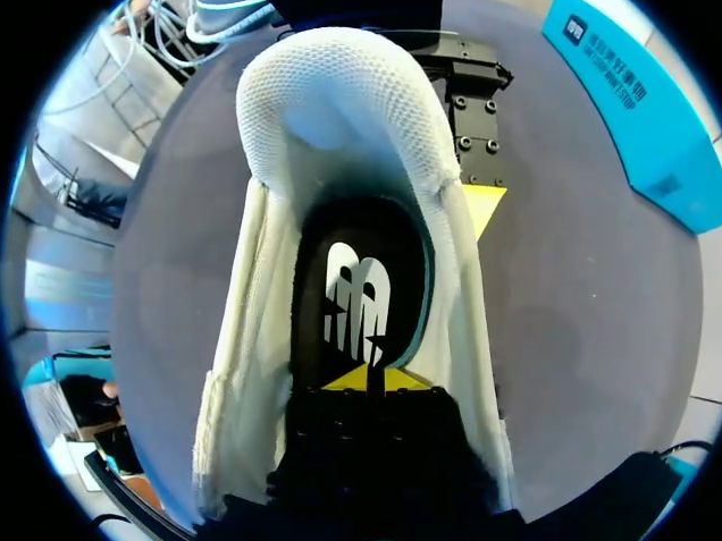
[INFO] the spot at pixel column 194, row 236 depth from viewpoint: 17 centimetres
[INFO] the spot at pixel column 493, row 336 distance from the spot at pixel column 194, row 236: 24 centimetres
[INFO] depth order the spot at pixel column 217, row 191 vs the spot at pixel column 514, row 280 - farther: the spot at pixel column 217, row 191
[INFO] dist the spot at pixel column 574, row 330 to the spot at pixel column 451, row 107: 16 centimetres
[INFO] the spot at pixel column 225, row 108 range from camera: 20 centimetres
